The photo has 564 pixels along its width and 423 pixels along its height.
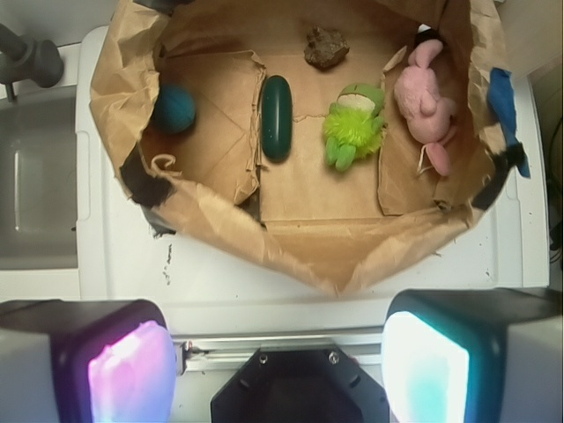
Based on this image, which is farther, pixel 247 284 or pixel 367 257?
pixel 247 284

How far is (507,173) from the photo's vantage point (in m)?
0.14

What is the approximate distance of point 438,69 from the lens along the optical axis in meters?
0.22

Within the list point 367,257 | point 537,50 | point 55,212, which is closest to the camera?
point 367,257

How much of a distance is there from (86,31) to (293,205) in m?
0.27

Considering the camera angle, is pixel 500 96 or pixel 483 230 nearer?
pixel 500 96

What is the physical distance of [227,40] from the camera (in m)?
0.26

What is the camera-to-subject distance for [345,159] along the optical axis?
0.23 metres

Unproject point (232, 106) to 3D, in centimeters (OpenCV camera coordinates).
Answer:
(-3.2, -9.8, 25.9)

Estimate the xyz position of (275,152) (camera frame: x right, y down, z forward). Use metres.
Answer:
(0.006, -0.053, 0.244)

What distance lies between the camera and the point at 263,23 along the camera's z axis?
0.826 ft

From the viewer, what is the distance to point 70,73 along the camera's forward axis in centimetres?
28.2

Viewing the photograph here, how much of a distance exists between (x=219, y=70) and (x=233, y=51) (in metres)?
0.02

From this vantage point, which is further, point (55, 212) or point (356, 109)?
point (55, 212)

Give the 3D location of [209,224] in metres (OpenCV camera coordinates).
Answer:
(-0.028, 0.004, 0.141)

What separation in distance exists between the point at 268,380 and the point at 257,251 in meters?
0.16

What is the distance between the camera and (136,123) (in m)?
0.15

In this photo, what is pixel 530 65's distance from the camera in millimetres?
225

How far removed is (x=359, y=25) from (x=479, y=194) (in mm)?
205

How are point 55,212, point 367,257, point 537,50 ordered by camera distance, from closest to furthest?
point 367,257 < point 537,50 < point 55,212

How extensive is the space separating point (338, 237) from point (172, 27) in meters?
0.22

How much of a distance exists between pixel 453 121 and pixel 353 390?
241mm

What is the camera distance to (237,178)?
25.2 cm
